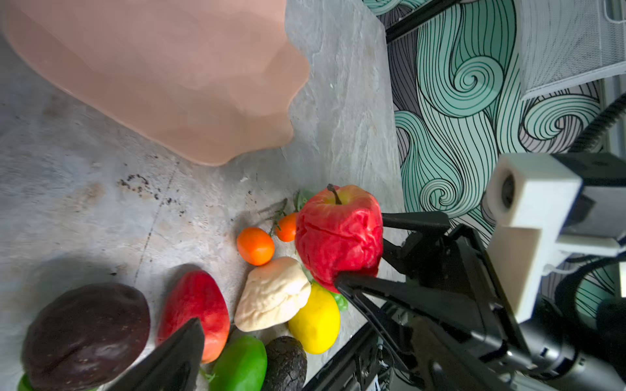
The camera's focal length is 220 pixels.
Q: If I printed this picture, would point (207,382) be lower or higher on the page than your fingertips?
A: lower
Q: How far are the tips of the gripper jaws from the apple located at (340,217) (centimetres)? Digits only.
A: 6.6
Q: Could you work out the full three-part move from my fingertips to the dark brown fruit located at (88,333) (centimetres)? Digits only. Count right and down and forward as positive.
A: -12.7, 3.4, 2.2
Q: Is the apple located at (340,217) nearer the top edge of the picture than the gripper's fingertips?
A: yes
